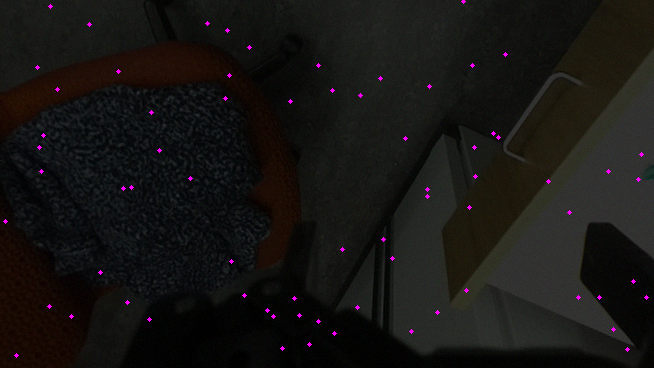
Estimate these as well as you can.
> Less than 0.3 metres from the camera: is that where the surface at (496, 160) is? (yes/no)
No.
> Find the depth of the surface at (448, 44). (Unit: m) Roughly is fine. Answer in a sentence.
That's 1.3 metres.
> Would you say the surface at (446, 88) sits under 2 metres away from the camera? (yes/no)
Yes.
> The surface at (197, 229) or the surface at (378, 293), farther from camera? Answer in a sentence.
The surface at (378, 293) is farther.
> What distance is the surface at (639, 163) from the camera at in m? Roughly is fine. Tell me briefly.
Somewhere near 0.6 metres.
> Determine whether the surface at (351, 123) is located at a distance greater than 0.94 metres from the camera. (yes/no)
Yes.
